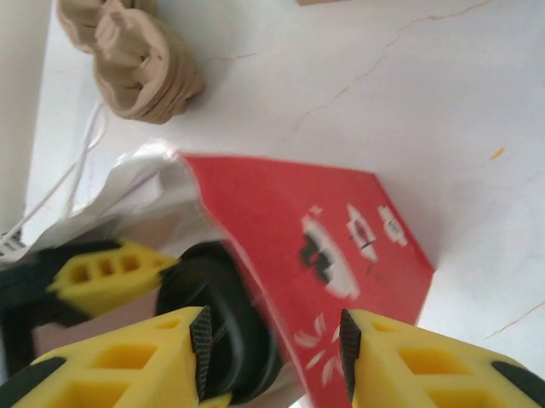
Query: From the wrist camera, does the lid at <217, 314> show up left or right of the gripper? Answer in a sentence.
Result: Relative to my fingers, the lid at <217, 314> is on my left.
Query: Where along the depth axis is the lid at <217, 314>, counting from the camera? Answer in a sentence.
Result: Relative to the camera, the lid at <217, 314> sits at a depth of 6.5 inches.
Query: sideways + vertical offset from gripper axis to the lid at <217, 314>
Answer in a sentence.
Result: Aligning the claw with the lid at <217, 314> in the gripper frame takes 1.1 inches left and 2.0 inches down.
